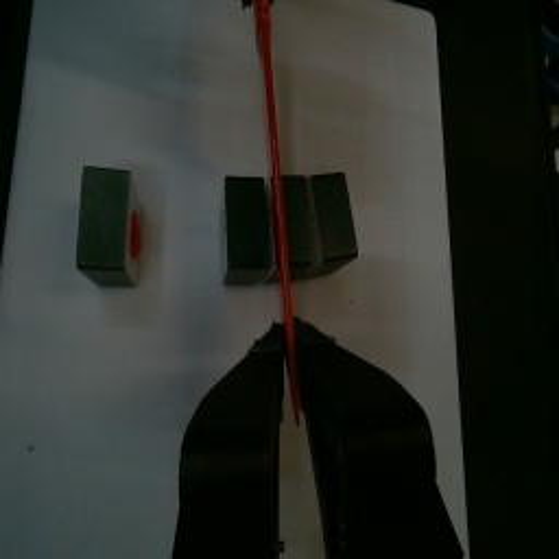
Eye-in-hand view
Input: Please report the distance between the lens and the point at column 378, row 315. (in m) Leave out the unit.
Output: 0.199
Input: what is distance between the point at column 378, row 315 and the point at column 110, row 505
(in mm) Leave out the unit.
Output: 158
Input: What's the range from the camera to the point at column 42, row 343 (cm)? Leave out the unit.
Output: 16.3
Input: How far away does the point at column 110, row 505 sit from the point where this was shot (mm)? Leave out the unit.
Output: 158
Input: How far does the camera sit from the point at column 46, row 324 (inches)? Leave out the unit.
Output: 6.5
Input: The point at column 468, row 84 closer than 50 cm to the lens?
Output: Yes.
